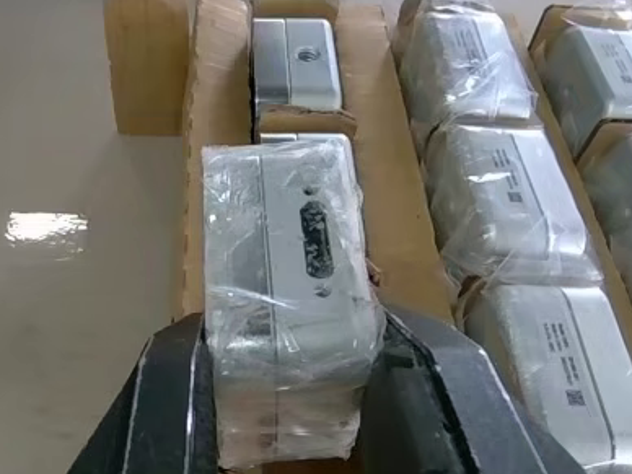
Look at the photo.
Which is more close to camera, the surface at (595,370) or the surface at (596,121)?
Answer:
surface at (595,370)
Depth to the surface at (132,414), please. I need it in inches.
Answer:
2.7
Tell me the distance from the camera to the surface at (463,186). I need it in inches.
Answer:
6.4
